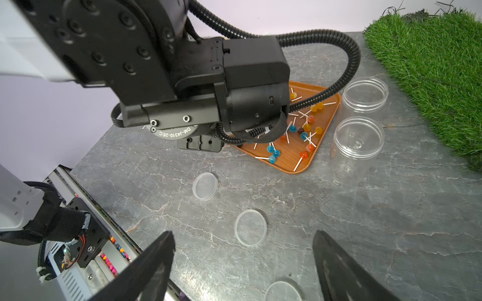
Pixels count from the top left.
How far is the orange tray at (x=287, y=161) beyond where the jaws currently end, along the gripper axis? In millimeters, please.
229 mm

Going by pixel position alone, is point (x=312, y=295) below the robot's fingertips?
yes

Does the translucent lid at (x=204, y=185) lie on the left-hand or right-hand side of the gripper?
left

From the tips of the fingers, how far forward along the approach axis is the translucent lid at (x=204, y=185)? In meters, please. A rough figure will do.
0.23 m

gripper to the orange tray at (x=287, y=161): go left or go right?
right

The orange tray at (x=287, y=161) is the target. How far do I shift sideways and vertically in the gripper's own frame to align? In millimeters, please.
right 87 mm / down 89 mm

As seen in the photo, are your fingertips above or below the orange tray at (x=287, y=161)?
below

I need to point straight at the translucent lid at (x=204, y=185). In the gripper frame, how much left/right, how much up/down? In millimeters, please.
left 84 mm / down 148 mm

